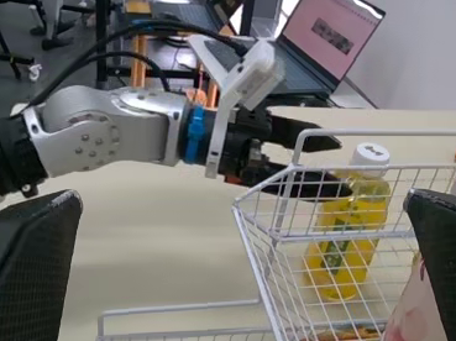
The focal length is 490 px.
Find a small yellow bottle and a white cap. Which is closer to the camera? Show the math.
Small yellow bottle: pixel (337, 266), depth ≈ 44.1 cm
White cap: pixel (368, 155), depth ≈ 40.0 cm
Comparison: 40.0 < 44.1
Closer to the camera: white cap
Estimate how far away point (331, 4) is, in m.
1.199
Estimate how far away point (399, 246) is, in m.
0.533
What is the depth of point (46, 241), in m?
0.081
